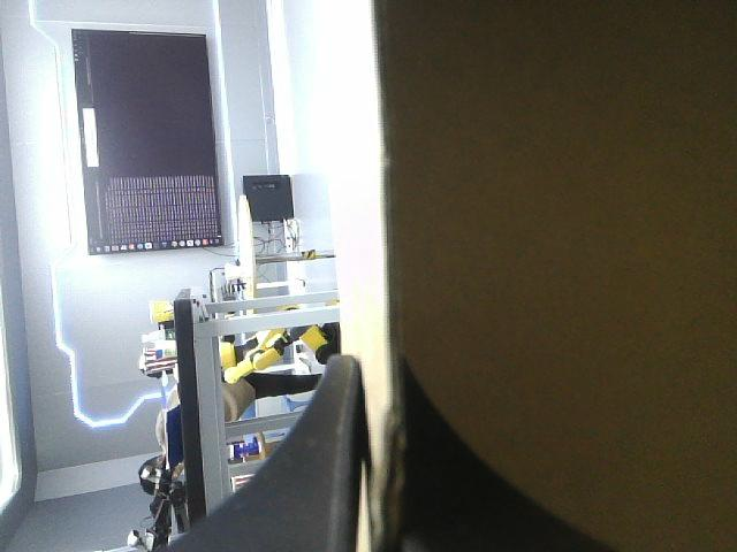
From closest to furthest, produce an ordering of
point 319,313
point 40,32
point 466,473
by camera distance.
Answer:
point 466,473 < point 319,313 < point 40,32

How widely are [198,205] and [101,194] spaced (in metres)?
0.818

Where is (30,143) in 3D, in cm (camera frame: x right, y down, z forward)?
(-286.5, -90.1, 494.7)

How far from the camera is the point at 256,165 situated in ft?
17.737

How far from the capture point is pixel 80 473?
511.2 cm

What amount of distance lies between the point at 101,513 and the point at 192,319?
3811 millimetres

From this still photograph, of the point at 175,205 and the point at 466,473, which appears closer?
the point at 466,473

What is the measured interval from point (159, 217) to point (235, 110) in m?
1.212

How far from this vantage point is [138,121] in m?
5.133

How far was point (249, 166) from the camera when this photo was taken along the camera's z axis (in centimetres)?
538.8

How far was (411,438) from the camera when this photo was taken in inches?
3.27

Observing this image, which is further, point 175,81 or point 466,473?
point 175,81

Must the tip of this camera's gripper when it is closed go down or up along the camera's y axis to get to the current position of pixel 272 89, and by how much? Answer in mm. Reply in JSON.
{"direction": "up", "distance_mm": 1541}

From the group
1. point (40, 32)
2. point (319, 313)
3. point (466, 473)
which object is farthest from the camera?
point (40, 32)

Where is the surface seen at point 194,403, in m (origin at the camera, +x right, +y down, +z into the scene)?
(-0.580, 0.532, 1.955)

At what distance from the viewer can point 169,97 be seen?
5.189 metres

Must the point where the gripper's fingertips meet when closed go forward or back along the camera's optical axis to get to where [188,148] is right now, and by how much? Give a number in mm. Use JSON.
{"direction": "forward", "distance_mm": 5123}

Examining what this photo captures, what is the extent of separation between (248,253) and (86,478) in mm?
2555

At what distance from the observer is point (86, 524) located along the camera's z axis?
4661 millimetres

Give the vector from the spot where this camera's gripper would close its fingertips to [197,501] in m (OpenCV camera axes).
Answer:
(-0.579, 0.853, 1.874)

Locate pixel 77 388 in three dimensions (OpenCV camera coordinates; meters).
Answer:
(-2.549, 1.255, 5.122)

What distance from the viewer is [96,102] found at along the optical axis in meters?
5.039

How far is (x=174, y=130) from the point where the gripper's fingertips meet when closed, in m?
5.485

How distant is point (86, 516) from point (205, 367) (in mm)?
3737

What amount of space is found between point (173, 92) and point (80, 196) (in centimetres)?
123.3

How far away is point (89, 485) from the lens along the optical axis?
16.862 feet
